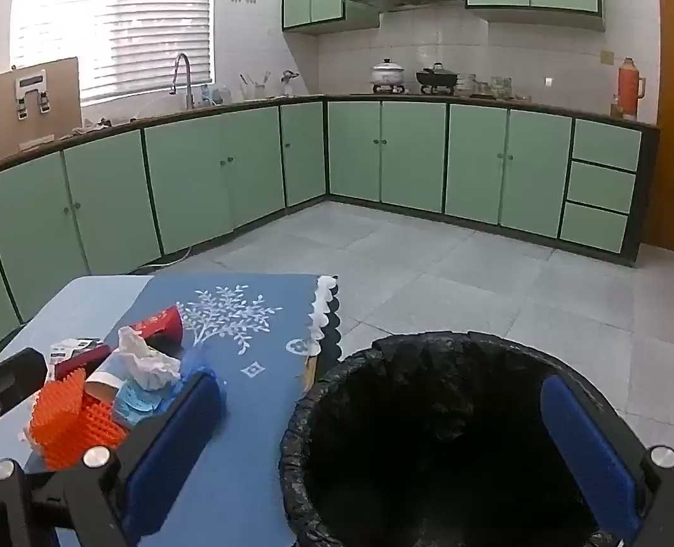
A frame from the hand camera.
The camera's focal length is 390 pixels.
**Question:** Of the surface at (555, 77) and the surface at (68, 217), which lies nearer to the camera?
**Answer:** the surface at (68, 217)

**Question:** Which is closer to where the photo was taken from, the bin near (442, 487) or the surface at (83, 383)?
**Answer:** the surface at (83, 383)

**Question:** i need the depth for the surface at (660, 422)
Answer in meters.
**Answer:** 0.78 metres

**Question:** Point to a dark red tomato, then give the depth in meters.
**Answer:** I can't tell, because I don't see any dark red tomato.

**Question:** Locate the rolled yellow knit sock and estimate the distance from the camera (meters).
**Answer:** I'd need a view that shows the rolled yellow knit sock, and this one doesn't.

